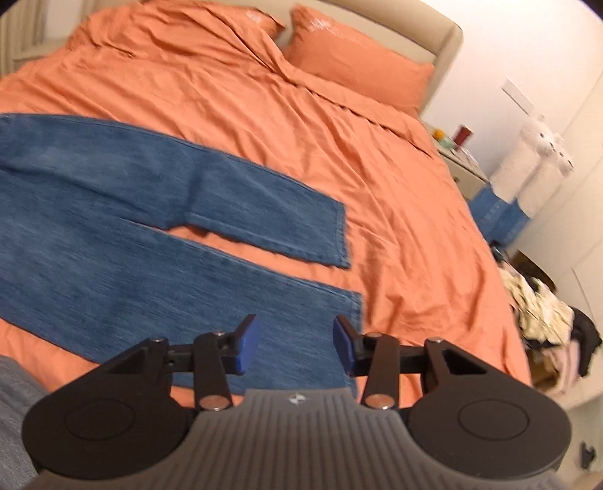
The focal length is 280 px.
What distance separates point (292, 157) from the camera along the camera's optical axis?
576mm

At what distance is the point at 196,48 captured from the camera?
2.439 ft

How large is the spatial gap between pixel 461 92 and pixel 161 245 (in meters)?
1.705

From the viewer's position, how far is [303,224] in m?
0.462

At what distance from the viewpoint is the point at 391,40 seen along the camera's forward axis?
1.026 metres

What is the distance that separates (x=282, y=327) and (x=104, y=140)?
483 millimetres

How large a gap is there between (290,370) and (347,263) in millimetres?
200

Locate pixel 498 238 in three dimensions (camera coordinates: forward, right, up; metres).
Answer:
(1.597, 1.367, 0.109)

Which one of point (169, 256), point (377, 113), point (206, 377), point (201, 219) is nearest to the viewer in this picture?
point (206, 377)

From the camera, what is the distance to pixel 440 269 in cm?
52.2

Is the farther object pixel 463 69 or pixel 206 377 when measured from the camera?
pixel 463 69

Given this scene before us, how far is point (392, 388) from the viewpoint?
6.2 cm

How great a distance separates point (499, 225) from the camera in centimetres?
154.6

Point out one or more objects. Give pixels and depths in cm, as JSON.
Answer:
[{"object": "orange bedspread", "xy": [377, 170], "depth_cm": 65.4}, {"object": "pants", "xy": [151, 211], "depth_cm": 38.1}]

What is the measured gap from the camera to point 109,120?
462 millimetres

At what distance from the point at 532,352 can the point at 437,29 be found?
68.30 inches

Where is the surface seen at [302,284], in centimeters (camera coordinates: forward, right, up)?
(37.5, 0.4, -4.0)

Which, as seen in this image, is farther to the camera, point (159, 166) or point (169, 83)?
point (169, 83)
